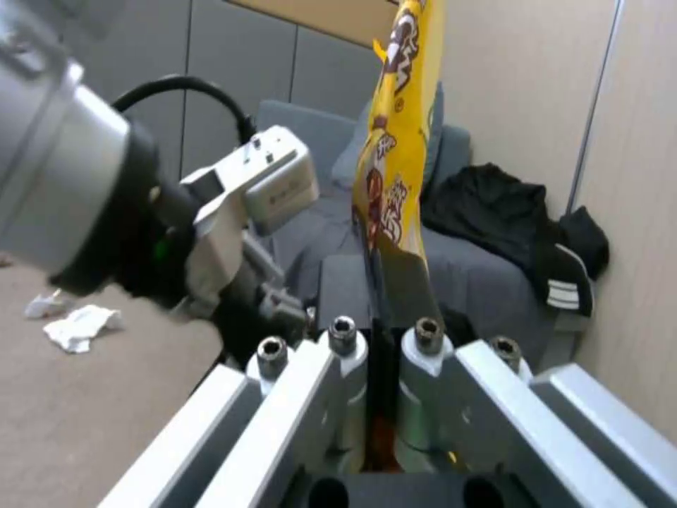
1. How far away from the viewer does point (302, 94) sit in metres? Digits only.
1.80
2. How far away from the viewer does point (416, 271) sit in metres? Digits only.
0.12
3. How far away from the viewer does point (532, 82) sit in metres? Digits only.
1.08
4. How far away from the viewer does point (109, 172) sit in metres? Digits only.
0.17
